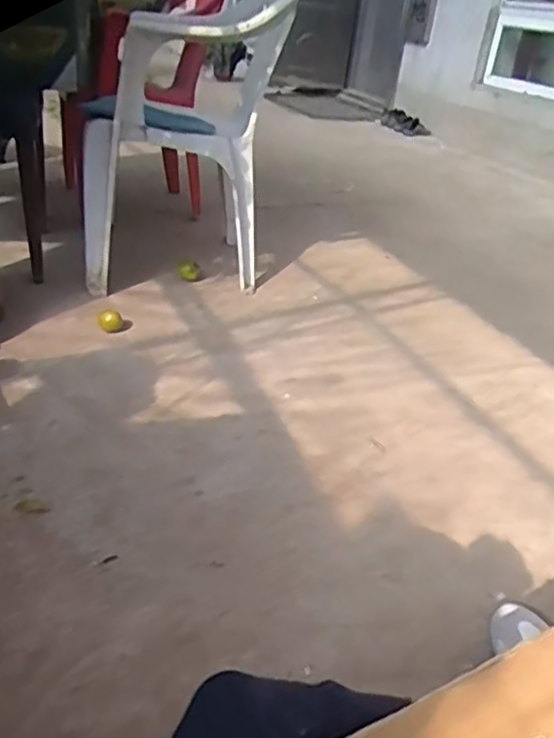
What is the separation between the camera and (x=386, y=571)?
0.965 m

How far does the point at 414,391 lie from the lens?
1.410m

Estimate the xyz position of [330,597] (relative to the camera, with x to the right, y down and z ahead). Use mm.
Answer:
(73, 307, 906)

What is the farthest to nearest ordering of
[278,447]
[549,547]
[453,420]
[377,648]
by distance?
[453,420]
[278,447]
[549,547]
[377,648]

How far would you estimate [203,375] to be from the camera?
4.499 ft

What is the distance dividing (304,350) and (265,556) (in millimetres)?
665

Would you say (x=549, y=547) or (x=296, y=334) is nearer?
(x=549, y=547)

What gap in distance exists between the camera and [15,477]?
3.503ft

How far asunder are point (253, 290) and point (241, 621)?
3.513ft

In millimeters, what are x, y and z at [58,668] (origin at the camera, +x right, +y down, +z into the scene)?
(-247, 339, 774)

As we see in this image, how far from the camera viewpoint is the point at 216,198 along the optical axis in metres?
2.271

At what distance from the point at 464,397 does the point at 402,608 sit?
0.617 m

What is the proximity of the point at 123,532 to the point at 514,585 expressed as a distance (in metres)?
0.570

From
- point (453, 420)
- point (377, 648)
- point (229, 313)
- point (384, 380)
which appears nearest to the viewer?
point (377, 648)

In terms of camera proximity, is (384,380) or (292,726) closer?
(292,726)

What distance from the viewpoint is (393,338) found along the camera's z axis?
66.47 inches

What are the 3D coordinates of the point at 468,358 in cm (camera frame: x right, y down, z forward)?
(46.1, -2.5, 158.2)

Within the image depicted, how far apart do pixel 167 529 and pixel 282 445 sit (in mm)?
300

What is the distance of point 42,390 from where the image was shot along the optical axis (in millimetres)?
1223

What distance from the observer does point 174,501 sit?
1.046 m

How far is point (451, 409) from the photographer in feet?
4.460

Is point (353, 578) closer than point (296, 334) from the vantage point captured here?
Yes

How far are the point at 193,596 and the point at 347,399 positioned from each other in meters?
0.576
